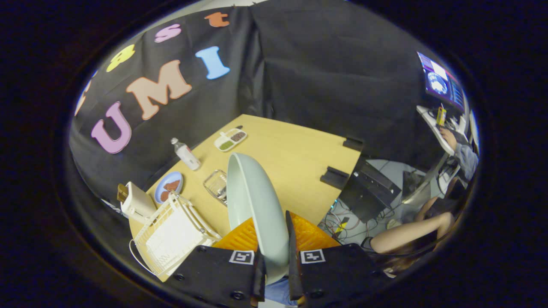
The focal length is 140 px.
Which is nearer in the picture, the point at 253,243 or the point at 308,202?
the point at 253,243

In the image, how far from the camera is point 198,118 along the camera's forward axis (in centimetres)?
82.1

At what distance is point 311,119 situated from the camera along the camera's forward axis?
1.122m

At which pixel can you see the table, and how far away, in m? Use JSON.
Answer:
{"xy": [296, 154], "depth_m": 0.522}

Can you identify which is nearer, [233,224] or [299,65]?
[233,224]

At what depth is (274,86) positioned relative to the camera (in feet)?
3.423

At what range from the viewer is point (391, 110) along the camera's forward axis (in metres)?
0.656

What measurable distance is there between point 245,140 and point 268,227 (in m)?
0.646

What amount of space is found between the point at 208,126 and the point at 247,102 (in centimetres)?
37.1

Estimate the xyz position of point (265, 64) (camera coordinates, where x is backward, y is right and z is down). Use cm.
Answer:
(-90.7, -9.3, -90.7)

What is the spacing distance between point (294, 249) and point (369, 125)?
1.087m

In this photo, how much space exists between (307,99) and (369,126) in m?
0.537

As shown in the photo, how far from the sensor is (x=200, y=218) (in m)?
0.359

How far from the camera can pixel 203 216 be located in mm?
392

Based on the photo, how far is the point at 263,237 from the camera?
0.247 feet

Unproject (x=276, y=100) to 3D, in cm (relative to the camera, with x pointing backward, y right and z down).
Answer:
(-114.6, -0.5, -60.7)

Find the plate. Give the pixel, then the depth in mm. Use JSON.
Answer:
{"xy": [253, 201], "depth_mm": 91}

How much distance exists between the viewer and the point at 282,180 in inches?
17.46

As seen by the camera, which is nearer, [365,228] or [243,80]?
[365,228]

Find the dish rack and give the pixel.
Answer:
(171, 235)
